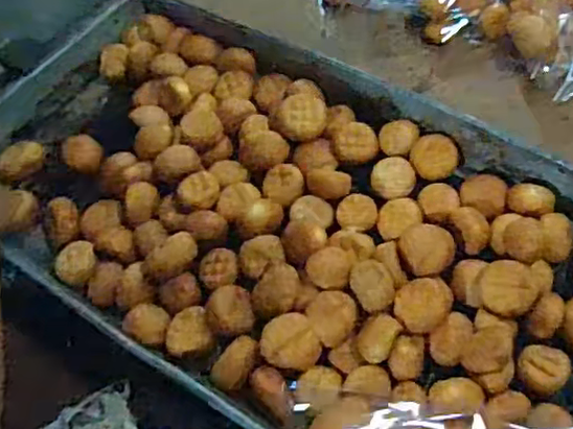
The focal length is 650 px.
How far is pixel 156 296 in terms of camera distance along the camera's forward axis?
2.381ft

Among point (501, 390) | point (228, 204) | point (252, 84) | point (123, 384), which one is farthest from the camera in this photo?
point (252, 84)

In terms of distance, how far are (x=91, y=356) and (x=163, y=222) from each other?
212 mm

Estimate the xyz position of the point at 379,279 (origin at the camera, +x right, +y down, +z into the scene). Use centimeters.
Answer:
(9.1, 6.1, 63.8)

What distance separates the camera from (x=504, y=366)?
597 millimetres

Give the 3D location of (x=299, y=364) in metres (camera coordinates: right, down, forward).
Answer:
(0.017, 0.138, 0.646)

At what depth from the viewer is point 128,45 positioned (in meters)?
0.92

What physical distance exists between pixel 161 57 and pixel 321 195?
0.32 meters

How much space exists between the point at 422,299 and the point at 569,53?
1.321ft

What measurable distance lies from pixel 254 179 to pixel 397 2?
1.294 ft

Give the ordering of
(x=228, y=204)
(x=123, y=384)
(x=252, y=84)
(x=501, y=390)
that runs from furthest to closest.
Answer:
(x=252, y=84) > (x=228, y=204) > (x=123, y=384) > (x=501, y=390)

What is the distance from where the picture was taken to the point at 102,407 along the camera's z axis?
0.69 m

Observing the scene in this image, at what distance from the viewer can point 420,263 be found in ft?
2.14

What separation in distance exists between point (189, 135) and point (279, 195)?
15.3 cm

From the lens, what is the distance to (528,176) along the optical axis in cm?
68.5

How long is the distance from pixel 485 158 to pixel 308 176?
0.20 m

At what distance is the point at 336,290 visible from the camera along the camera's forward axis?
0.65 m

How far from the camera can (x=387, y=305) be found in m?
0.64

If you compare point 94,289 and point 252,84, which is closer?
point 94,289

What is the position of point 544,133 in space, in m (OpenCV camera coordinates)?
(0.345, -0.108, 0.827)

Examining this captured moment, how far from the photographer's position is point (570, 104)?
818mm

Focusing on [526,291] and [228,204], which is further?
[228,204]

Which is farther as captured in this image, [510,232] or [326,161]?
[326,161]
